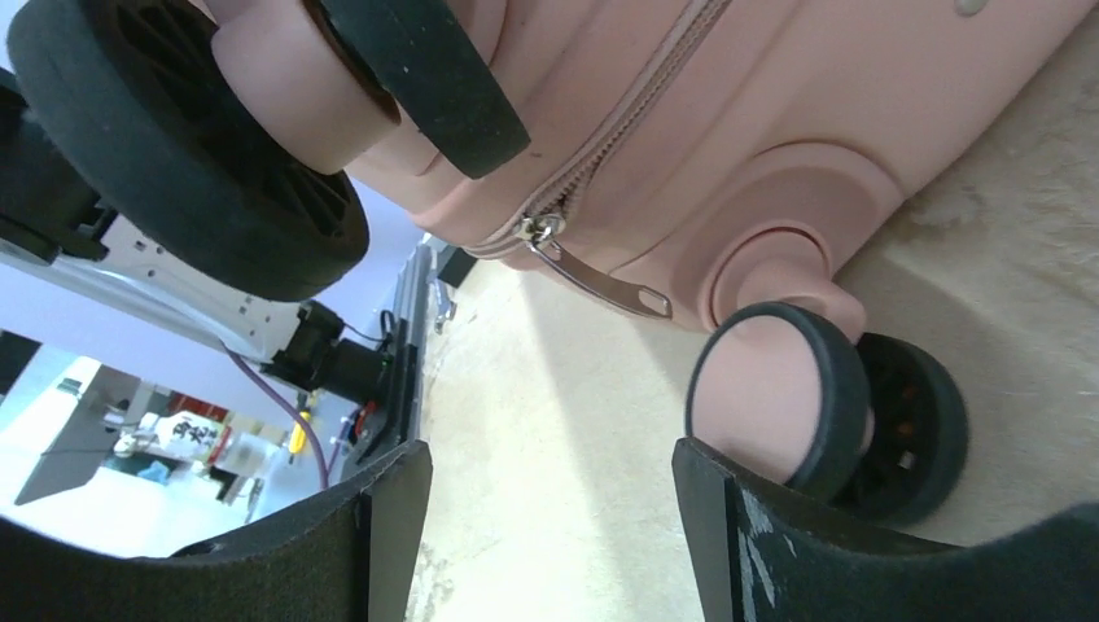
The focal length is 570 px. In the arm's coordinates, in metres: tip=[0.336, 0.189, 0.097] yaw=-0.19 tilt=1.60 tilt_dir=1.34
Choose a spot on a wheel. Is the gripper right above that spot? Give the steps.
Wheel: at (778, 402)
Spot straight below the gripper: (749, 513)
Offset right in the picture ≈ 0.050 m
Offset up in the picture ≈ -0.014 m (measured in the arm's xy plane; from this camera angle, the point appears above the landing spot)
Picture right, in the arm's axes = (cos(yaw), sin(yaw)) = (cos(-0.19), sin(-0.19)) = (0.982, -0.189)
Picture up, in the arm's axes = (-sin(yaw), cos(yaw)) = (0.189, 0.982)
Move = offset right · picture right + offset up · picture up = 0.050 · (0.982, -0.189) + (-0.014) · (0.189, 0.982) = (0.046, -0.023) m
Goal = tip + move = (0.336, 0.189) + (0.046, -0.023) = (0.382, 0.166) m
Distance to move = √(0.046² + (-0.023)²) = 0.051 m
Lined up (within 0.02 m)? 0.051 ≥ 0.02, so no
